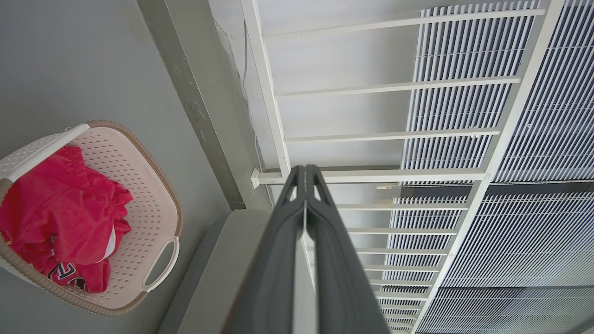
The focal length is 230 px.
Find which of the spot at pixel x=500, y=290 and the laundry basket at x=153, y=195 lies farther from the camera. The spot at pixel x=500, y=290
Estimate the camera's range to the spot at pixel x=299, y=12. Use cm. Approx. 80.4 cm
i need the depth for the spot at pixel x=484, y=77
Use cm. Approx. 67.1 cm
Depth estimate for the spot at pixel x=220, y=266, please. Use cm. Approx. 59.3 cm
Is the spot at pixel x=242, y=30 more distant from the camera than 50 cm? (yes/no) Yes
